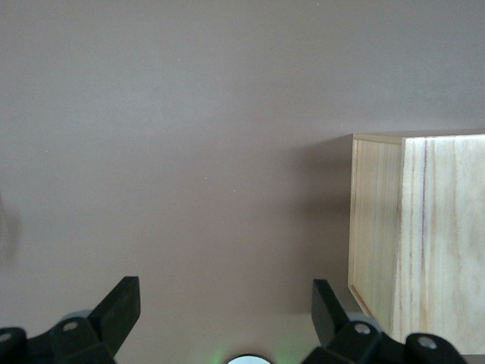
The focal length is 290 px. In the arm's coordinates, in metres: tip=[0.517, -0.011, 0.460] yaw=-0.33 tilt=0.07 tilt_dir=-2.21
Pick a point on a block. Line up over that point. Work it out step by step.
Block: pixel (417, 253)
Going straight down, the gripper lands at: (244, 181)
Offset right in the image: about 0.257 m
Offset up in the image: about -0.082 m
Image right, in the arm's axes = (cos(yaw), sin(yaw)) = (cos(-0.33), sin(-0.33)) = (0.946, -0.324)
Image up, in the arm's axes = (-sin(yaw), cos(yaw)) = (0.324, 0.946)
Move = offset right * image right + offset up * image up = 0.257 * (0.946, -0.324) + (-0.082) * (0.324, 0.946) = (0.217, -0.161) m
New position = tip + move = (0.517, -0.011) + (0.217, -0.161) = (0.734, -0.172) m
Distance to move = sqrt(0.217^2 + (-0.161)^2) = 0.270 m
Lined up before moving (within 0.02 m)? 0.270 >= 0.02, so no
